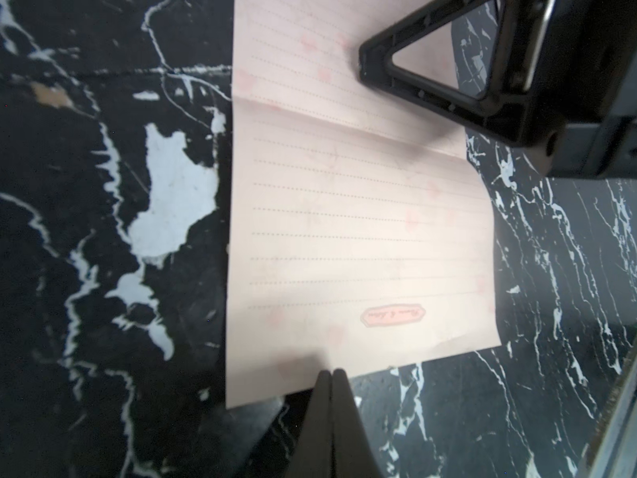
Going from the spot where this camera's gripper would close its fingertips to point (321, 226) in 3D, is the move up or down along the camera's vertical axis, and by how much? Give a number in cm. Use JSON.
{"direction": "up", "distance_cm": 5.3}

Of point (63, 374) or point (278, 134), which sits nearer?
point (63, 374)

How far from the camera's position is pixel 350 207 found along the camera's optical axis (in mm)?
116

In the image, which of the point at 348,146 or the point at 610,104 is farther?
the point at 348,146

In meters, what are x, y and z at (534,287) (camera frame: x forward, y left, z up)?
(0.170, -0.144, -0.030)

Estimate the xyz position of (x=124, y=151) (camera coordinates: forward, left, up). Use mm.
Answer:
(86, 60, 26)

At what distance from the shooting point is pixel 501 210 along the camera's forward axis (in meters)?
0.167

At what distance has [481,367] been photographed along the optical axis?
0.455 ft

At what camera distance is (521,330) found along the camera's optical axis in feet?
0.518

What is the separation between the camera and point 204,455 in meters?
0.083

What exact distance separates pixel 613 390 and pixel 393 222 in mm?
238

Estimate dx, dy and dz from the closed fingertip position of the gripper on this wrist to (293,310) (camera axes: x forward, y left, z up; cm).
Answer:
(0.4, 1.5, 2.4)

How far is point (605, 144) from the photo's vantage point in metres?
0.076

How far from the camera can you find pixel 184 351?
8.5 centimetres

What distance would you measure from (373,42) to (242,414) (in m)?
0.144

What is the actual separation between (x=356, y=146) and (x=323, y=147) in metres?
0.017

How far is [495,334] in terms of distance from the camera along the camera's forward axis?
0.482 ft

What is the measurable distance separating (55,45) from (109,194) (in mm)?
44

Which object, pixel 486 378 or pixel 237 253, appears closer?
pixel 237 253

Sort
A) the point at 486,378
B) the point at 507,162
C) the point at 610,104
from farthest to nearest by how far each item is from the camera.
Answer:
1. the point at 507,162
2. the point at 486,378
3. the point at 610,104

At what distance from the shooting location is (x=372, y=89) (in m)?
0.132

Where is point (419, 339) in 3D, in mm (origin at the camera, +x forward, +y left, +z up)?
(123, -47, -44)

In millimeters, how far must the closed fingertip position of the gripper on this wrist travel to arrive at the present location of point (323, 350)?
11

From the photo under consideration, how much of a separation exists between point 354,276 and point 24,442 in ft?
0.329

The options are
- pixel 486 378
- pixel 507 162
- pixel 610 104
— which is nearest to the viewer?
pixel 610 104

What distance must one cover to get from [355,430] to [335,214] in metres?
0.070

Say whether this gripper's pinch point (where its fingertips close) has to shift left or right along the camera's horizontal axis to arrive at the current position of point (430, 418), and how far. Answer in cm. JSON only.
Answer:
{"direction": "right", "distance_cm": 4.5}
